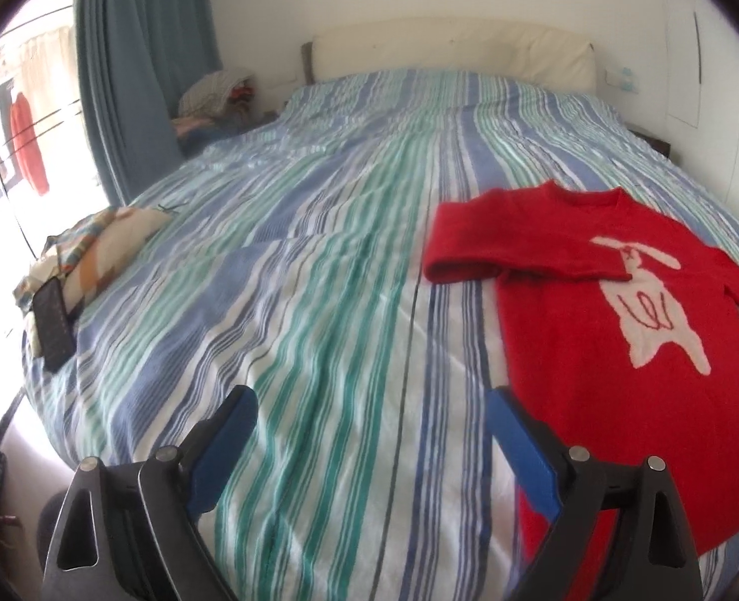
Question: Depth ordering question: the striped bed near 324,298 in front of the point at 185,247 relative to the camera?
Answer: Yep

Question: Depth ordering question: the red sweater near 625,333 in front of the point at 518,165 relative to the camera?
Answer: Yep

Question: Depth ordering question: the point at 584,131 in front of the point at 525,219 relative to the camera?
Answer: Nope

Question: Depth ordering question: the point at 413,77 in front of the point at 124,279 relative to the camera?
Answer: Nope

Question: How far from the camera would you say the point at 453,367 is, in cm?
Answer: Around 21.4 cm.

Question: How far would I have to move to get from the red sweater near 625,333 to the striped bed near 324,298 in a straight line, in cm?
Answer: Around 28.1 cm.

